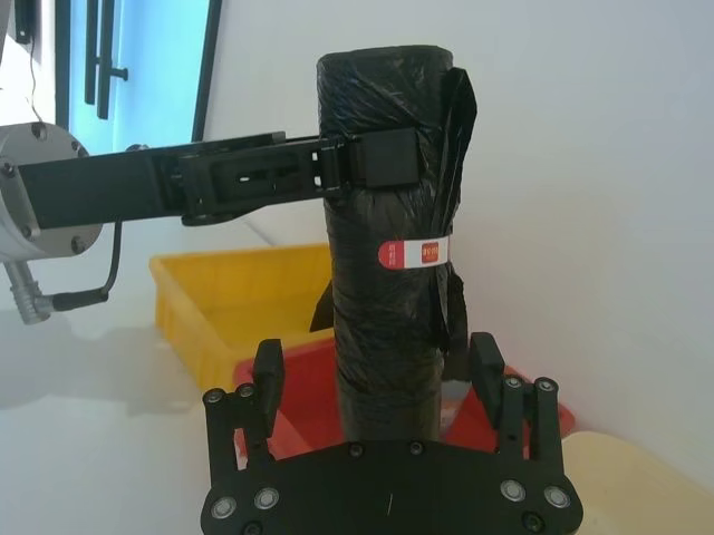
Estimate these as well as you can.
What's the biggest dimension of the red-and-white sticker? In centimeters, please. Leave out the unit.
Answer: 2.5
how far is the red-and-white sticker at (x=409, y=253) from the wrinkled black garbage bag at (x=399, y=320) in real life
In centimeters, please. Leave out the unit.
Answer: 2.5
